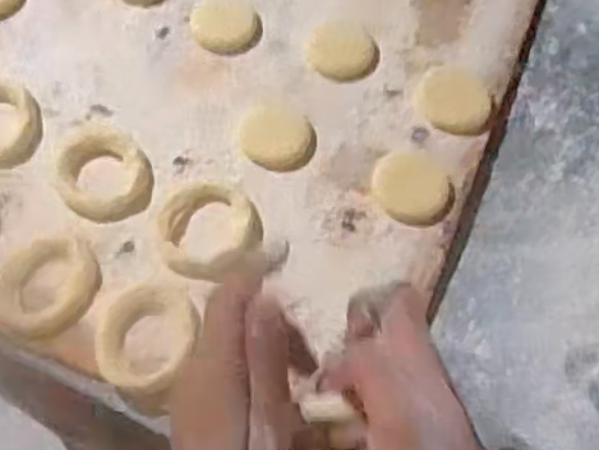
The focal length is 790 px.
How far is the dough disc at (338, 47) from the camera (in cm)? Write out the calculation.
Edges: (305, 51), (378, 51)
Physical size ≈ 5.0 cm
Size in pixels = 378 − 305 = 73 px
Distance = focal length × physical size / size in pixels = 790 × 5.0 / 73 = 54.1 cm
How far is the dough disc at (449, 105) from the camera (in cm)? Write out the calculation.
Edges: (416, 100), (493, 100)
Physical size ≈ 5.1 cm
Size in pixels = 493 − 416 = 77 px
Distance = focal length × physical size / size in pixels = 790 × 5.1 / 77 = 52.3 cm
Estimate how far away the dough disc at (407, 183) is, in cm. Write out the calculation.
Edges: (370, 187), (453, 187)
Physical size ≈ 5.2 cm
Size in pixels = 453 − 370 = 83 px
Distance = focal length × physical size / size in pixels = 790 × 5.2 / 83 = 49.5 cm
